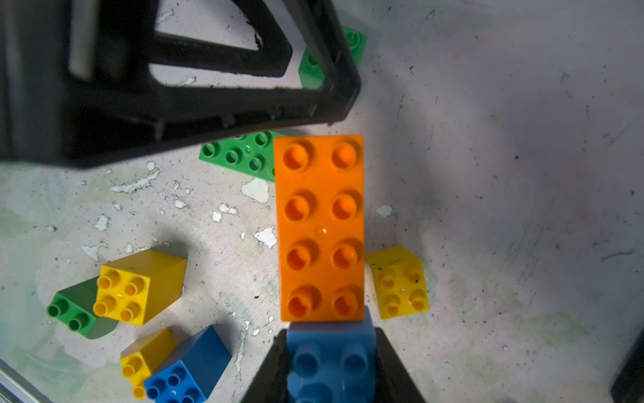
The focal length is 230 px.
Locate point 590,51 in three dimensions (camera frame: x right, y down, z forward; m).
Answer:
(0.199, -0.110, 0.170)

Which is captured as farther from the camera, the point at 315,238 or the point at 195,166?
the point at 195,166

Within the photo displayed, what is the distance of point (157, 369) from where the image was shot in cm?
15.9

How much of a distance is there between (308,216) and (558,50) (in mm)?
231

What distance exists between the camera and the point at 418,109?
0.173 m

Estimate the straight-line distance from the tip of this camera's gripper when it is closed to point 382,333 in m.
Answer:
0.023

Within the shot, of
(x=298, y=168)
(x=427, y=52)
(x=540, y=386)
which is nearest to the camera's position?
(x=298, y=168)

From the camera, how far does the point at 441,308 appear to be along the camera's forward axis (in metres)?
0.185

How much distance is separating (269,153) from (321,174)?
0.288ft

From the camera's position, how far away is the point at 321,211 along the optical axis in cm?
8.0

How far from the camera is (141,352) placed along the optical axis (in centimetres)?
16.0

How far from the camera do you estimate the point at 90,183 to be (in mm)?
177

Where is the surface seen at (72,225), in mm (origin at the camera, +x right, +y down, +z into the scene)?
(-202, 12, 180)

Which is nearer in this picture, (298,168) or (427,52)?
(298,168)

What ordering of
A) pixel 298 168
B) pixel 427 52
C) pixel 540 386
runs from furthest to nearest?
pixel 540 386
pixel 427 52
pixel 298 168

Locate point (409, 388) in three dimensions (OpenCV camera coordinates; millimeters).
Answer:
(24, 48, 64)

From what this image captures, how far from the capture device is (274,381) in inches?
2.66

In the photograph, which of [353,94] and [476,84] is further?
[476,84]

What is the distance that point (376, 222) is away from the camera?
0.589 ft

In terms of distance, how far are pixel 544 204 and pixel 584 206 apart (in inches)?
1.26

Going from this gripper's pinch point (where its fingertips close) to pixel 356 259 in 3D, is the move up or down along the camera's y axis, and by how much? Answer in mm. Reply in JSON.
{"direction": "up", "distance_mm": 34}

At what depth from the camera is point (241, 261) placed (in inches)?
7.16

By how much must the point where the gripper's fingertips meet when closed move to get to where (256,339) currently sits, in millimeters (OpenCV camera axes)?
(-58, 49, 92)

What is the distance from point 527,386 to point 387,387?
0.707ft

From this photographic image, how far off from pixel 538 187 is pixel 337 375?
203 mm

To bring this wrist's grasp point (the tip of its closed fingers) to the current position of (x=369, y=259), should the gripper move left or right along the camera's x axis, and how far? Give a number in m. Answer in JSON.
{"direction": "right", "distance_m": 0.032}

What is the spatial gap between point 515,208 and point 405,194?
8.7 centimetres
